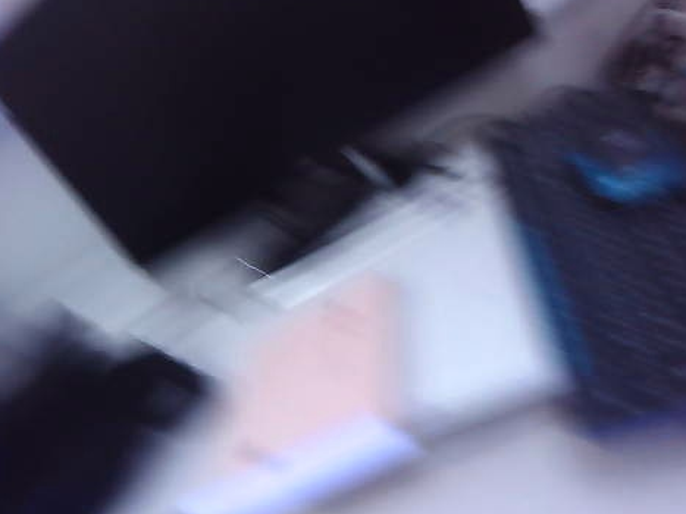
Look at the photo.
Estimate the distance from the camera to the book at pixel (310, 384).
approximately 57.5 cm
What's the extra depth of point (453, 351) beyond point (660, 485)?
approximately 12.6 cm
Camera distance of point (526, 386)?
approximately 42.0 cm
